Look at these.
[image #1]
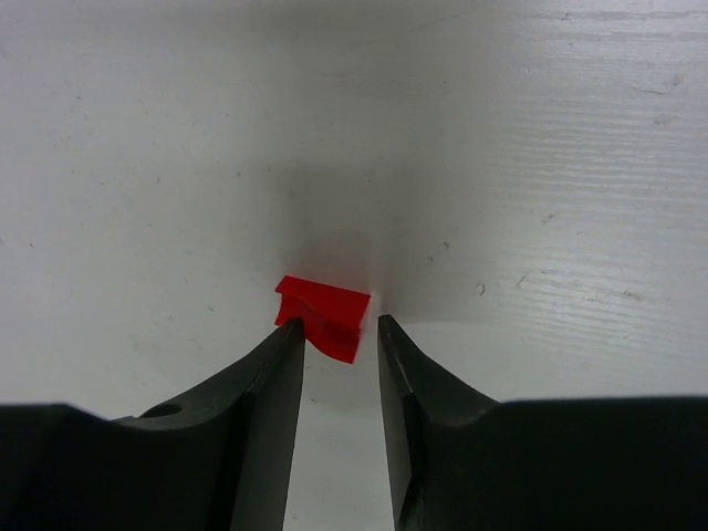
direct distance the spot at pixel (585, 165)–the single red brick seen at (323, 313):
8.9 cm
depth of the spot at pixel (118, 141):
14.5 cm
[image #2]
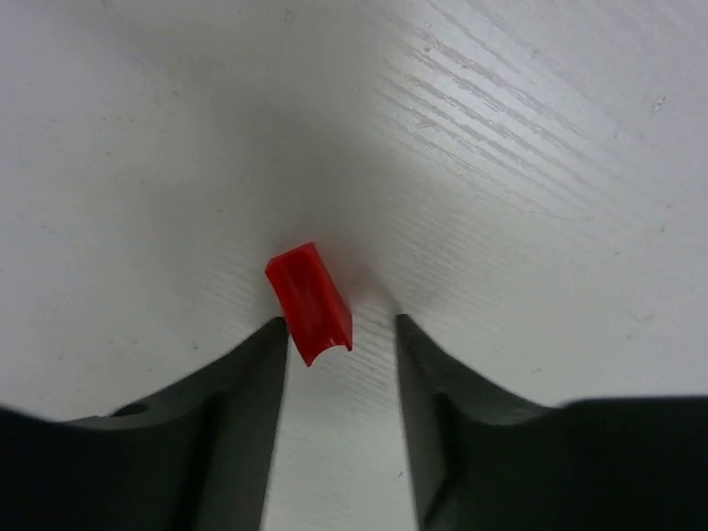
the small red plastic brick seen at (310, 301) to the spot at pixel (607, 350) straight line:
11.1 cm
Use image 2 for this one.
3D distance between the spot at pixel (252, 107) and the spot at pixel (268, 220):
3.4 cm
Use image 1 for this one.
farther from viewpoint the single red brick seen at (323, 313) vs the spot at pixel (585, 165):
the single red brick seen at (323, 313)
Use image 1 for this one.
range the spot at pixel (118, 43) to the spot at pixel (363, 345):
12.6 cm
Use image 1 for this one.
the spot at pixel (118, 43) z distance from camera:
12.9 cm
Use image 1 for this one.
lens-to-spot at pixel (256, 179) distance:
14.0 cm
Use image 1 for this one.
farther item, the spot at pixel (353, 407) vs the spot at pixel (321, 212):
the spot at pixel (353, 407)
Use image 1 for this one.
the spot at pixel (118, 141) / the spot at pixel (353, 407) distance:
13.2 cm
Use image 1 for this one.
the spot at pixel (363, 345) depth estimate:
16.3 cm
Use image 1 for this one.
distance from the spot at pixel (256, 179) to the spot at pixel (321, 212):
2.4 cm
